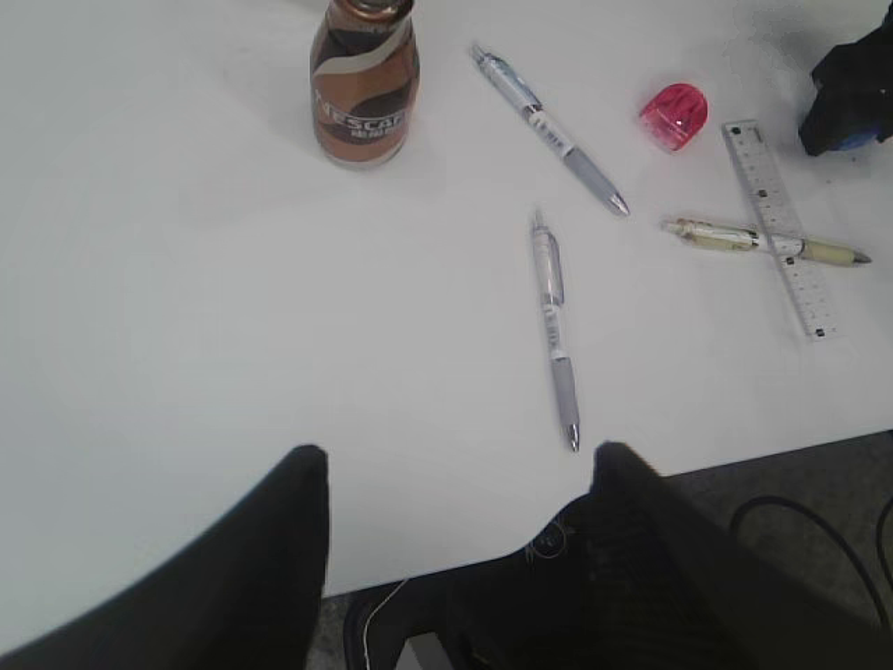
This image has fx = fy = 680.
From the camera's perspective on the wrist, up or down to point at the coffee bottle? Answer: up
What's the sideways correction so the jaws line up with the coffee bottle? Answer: left 1.7 inches
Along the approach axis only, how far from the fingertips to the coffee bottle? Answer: 9.4 inches
